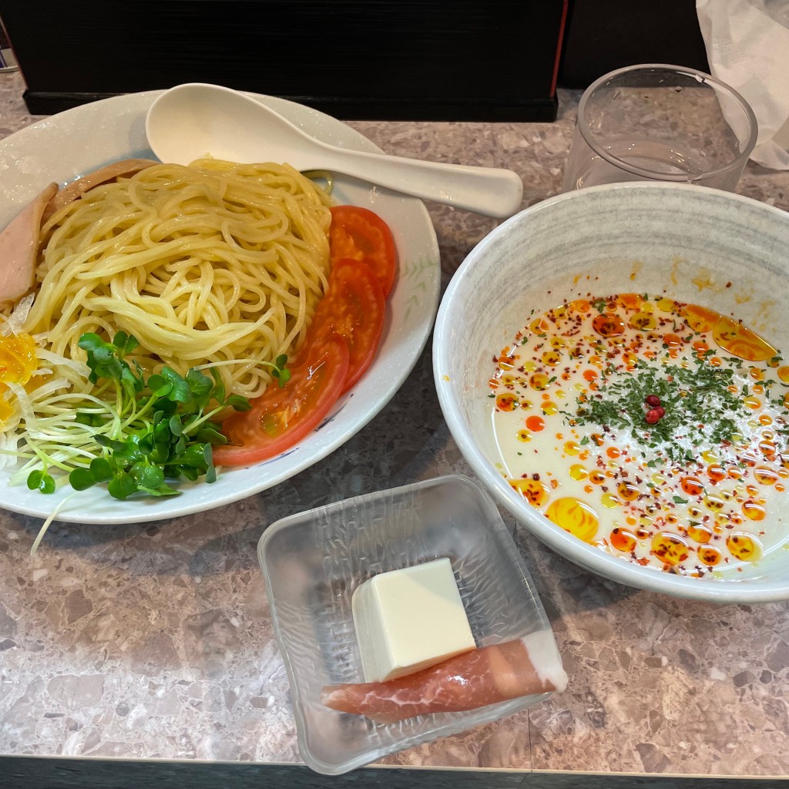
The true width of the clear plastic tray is 0.108 meters.
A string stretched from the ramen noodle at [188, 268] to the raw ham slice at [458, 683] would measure 0.202 meters.
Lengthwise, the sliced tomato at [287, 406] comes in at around 0.066 meters.
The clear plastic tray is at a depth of 0.410 meters.
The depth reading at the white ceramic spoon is 0.488 meters.
